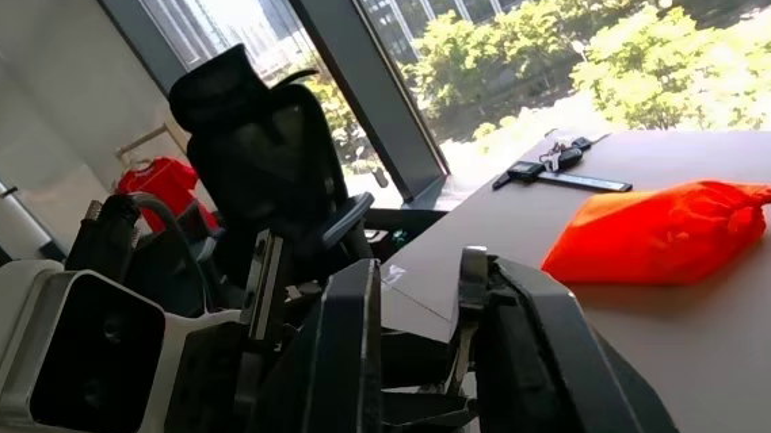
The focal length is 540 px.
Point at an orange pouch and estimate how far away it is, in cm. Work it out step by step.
Location: (671, 237)
Edge pixels: (659, 191), (659, 283)
Apparent span = 283 − 191 = 92 px
True span ≈ 8.0 cm
Depth = focal length × true span / apparent span = 540 × 8.0 / 92 = 47.0 cm
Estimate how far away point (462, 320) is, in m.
0.09
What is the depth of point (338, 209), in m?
1.13
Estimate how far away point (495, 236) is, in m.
0.71
